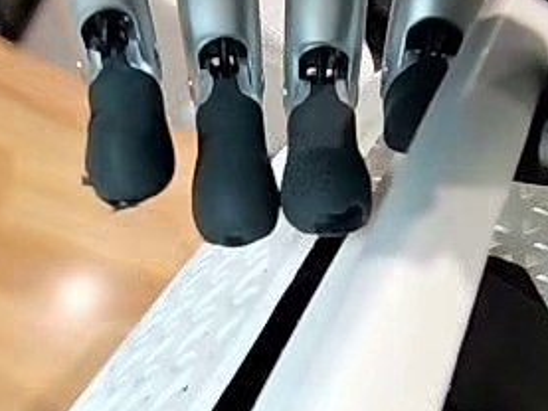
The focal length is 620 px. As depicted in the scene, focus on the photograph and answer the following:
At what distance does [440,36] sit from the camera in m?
0.111

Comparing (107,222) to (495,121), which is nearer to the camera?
(495,121)

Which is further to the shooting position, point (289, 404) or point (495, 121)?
point (495, 121)

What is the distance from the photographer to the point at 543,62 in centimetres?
10.6

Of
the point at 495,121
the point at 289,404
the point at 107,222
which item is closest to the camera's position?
the point at 289,404

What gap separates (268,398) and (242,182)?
0.126 feet

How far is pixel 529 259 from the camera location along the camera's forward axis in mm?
223

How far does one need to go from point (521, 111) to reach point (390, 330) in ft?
0.152

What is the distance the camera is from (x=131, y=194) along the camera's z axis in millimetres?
103

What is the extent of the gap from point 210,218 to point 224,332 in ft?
0.109

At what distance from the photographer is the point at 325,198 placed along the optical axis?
0.099m

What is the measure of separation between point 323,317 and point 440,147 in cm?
3.4

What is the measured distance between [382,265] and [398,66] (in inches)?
1.84

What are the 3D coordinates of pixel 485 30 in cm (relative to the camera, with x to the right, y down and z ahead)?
(3.6, -3.0, 10.6)

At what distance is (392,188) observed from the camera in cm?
10.0

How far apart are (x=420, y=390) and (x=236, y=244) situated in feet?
0.138

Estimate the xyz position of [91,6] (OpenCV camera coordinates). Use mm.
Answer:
(-32, -35, 110)

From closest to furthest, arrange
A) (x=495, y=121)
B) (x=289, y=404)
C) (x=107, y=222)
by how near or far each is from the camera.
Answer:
(x=289, y=404)
(x=495, y=121)
(x=107, y=222)

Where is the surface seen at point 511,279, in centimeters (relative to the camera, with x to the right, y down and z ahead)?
(8.2, 2.6, 21.3)

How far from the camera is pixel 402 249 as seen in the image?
0.090 m

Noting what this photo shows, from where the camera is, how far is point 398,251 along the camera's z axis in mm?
90

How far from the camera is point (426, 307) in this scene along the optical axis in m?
0.086
